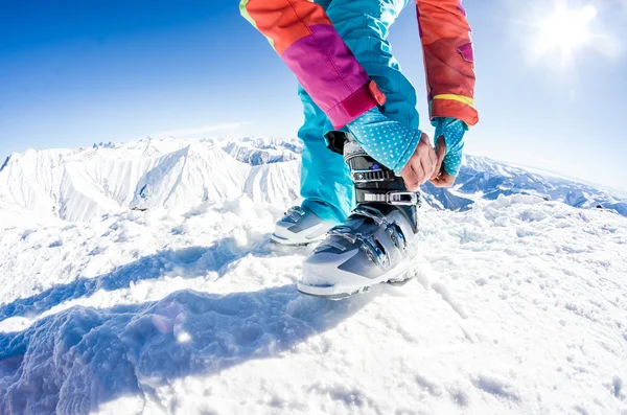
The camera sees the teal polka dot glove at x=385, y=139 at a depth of 26 inches.
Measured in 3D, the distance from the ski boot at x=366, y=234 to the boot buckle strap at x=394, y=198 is 4 inches.
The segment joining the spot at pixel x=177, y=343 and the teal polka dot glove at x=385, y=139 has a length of 18 inches.
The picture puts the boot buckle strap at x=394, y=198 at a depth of 29 inches.
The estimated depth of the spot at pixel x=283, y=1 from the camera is 26 inches.
